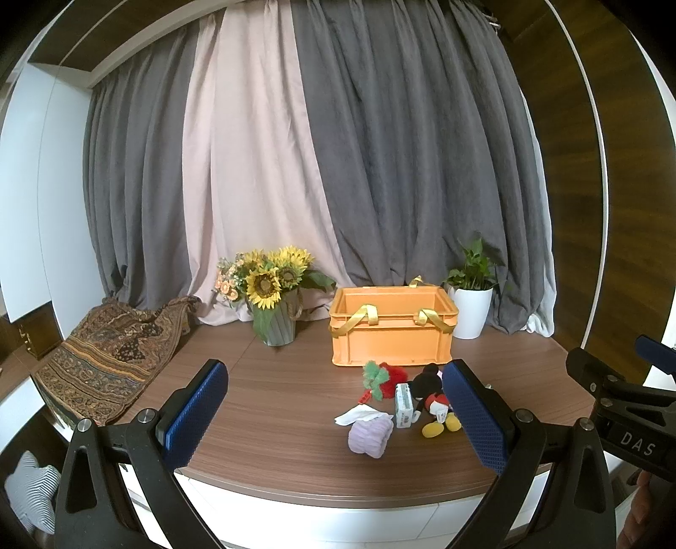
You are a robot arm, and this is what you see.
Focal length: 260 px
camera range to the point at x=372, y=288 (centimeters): 71.3
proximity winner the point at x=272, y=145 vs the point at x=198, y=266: point at x=272, y=145
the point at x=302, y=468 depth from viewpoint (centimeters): 33.7
